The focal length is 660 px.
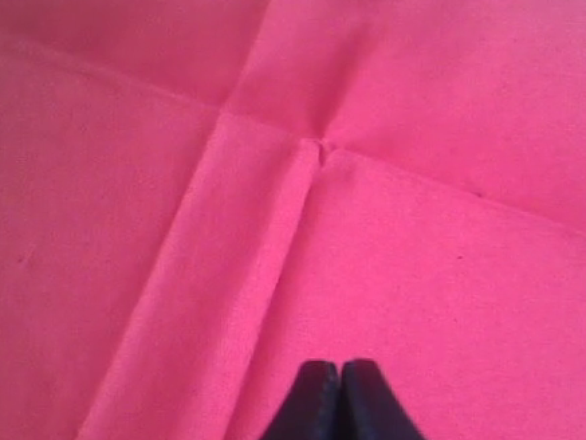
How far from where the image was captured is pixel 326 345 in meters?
0.291

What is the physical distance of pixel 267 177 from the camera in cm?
30.5

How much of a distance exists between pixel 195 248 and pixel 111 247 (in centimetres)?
3.6

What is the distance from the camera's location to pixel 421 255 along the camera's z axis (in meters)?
0.301

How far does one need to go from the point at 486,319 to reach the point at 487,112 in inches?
3.91

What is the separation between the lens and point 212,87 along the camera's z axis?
0.314 m

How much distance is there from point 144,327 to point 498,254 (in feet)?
0.533

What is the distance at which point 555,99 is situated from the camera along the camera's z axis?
31.7 centimetres

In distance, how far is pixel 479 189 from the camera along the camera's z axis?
0.308 meters

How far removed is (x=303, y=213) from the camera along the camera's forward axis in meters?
0.302

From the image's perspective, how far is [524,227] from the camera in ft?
1.003

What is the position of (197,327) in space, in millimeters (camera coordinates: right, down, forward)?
(-41, 47, 289)

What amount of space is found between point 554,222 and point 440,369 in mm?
89

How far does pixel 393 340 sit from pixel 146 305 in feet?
0.358

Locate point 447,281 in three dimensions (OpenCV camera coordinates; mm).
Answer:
(71, 28, 299)

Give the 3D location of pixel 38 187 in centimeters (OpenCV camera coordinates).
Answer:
(-11.1, -1.4, 30.0)

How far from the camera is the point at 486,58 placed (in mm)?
318

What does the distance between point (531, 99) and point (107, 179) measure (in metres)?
0.203
